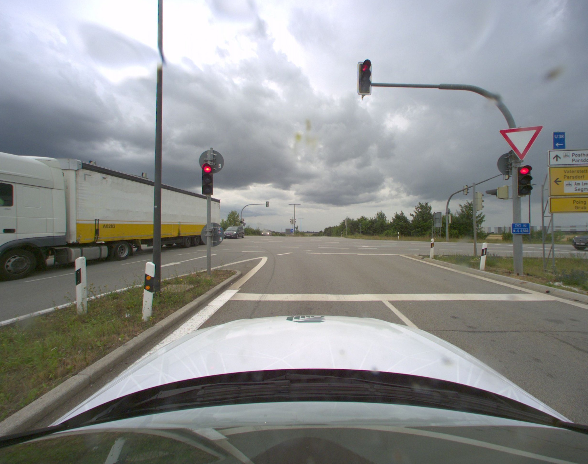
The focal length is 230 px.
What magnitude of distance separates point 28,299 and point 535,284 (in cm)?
1190

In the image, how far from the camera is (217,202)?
71.5 ft

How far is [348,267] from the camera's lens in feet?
30.2

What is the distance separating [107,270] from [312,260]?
26.1 feet

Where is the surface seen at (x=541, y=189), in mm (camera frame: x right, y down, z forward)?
(9412, -1581, 8449)

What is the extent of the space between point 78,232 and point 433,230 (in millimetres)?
42071

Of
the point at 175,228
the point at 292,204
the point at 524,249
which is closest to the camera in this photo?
the point at 175,228

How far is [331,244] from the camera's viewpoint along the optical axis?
21479mm

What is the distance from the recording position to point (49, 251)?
825 centimetres

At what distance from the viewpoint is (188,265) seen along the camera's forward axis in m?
9.64

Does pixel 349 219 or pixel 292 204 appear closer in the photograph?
pixel 292 204

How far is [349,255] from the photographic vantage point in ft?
41.7

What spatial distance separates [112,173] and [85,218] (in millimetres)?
2202

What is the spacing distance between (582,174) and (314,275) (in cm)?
1036

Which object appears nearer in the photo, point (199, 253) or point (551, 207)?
point (551, 207)

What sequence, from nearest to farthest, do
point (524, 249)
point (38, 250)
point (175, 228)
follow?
point (38, 250) < point (175, 228) < point (524, 249)

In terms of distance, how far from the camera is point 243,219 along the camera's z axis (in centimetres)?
4470

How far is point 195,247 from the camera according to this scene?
17.7 meters

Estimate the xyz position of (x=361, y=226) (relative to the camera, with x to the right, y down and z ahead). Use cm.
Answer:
(1441, -125, 4849)

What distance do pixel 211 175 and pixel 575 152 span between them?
1276 centimetres

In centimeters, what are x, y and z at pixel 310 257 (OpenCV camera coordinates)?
(86, 131, 1203)

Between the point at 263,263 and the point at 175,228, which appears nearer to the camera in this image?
the point at 263,263

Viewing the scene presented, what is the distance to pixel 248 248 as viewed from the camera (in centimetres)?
1675
